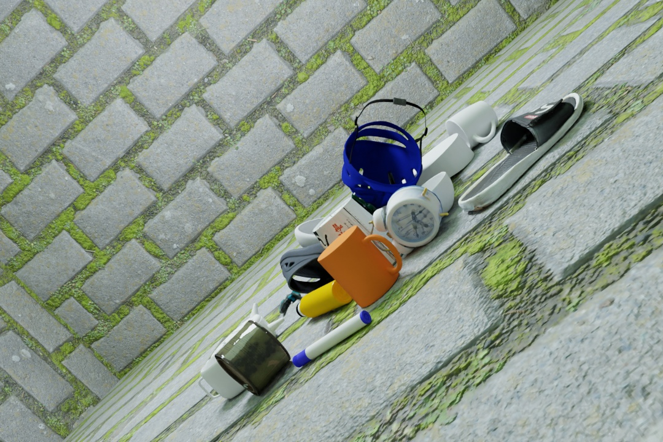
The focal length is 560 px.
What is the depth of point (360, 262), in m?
0.784
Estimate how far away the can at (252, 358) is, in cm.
86.1
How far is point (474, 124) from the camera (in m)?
1.169
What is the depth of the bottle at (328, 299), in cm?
95.8
